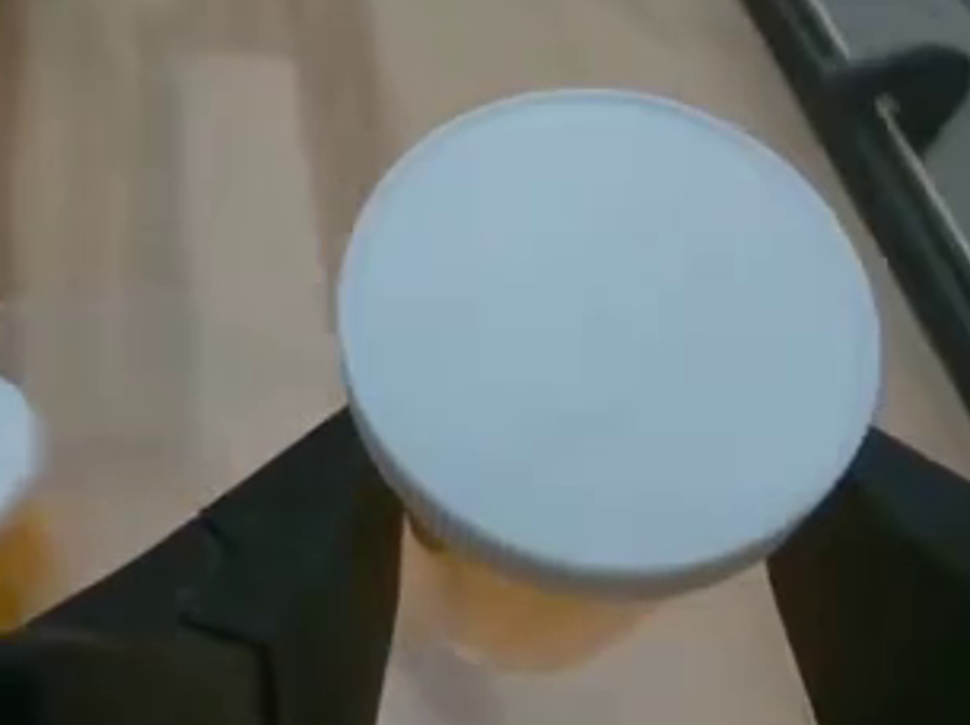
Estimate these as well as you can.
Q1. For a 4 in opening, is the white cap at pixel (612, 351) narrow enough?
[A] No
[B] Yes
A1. B

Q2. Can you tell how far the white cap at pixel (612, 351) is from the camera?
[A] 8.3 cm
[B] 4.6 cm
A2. A

